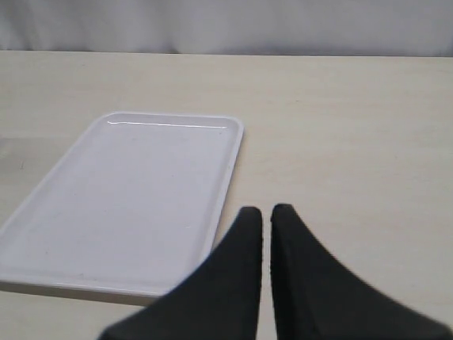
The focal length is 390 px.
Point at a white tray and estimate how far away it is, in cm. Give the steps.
Pixel: (119, 199)
Opposite edges: (27, 197), (220, 214)
Size in the image = sqrt((220 - 27)**2 + (214 - 197)**2) = 194 px
Real size ~ 20.0 cm
Depth = focal length * real size / size in the image = 390 * 20.0 / 194 = 40.2 cm
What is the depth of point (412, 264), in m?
0.334
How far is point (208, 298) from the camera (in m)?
0.066
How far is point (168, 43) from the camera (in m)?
0.734
